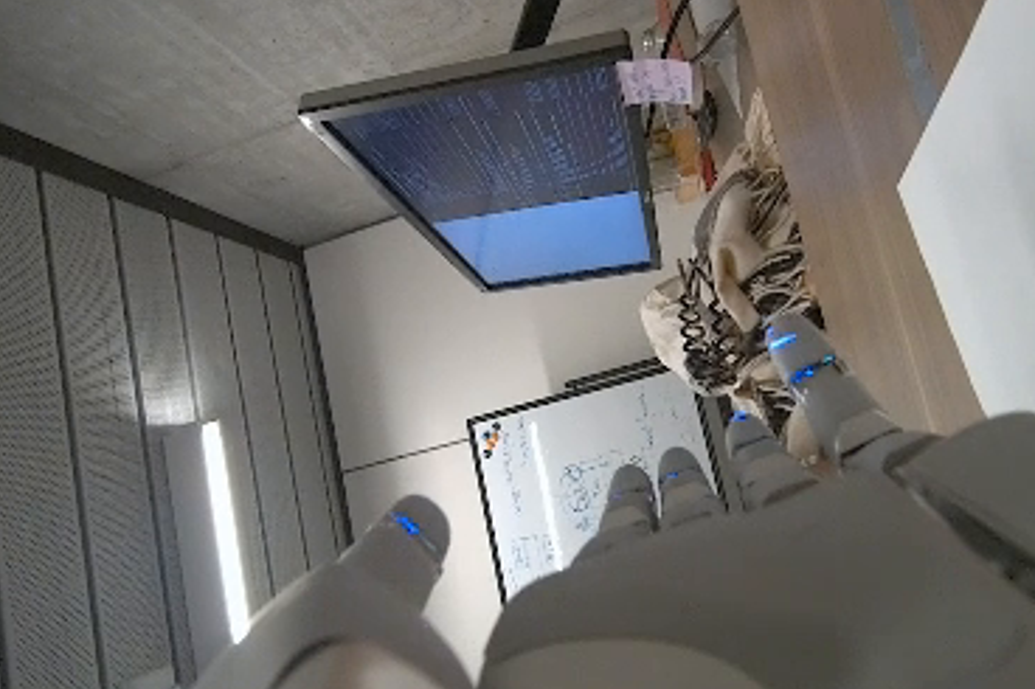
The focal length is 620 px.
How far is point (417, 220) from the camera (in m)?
0.944
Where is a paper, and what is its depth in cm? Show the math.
Location: (656, 77)
Endpoints: (620, 81), (693, 81)
Span in pixels = 693 − 620 = 73 px
True span ≈ 7.7 cm
Depth = focal length × true span / span in pixels = 620 × 7.7 / 73 = 65.4 cm
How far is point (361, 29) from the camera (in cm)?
145.4
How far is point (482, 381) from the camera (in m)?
2.402
